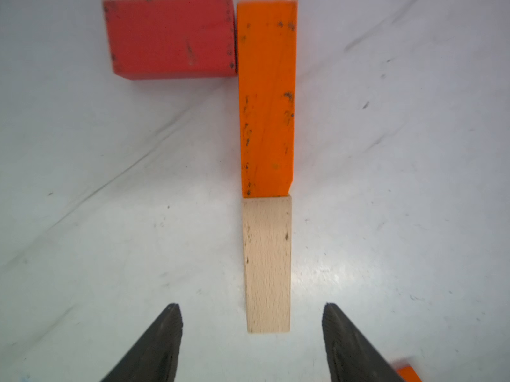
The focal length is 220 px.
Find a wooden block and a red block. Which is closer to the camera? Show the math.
Wooden block: pixel (266, 212), depth ≈ 11.8 cm
Red block: pixel (171, 38), depth ≈ 9.6 cm
Depths: 9.6 < 11.8
Closer to the camera: red block
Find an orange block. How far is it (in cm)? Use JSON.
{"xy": [266, 19], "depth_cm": 9.4}
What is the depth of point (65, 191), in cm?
12.7
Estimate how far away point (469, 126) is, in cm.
11.8
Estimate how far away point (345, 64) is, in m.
0.11
